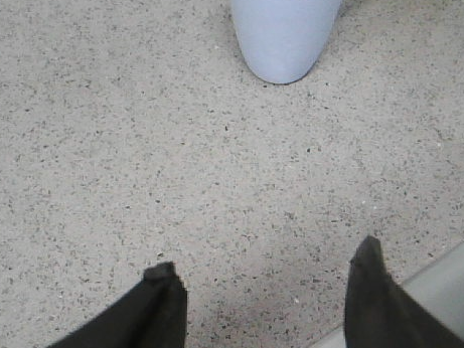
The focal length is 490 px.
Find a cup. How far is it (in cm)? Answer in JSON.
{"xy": [282, 21], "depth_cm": 29.6}
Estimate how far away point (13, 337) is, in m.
0.30
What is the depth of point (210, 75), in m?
0.38
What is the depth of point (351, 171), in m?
0.35
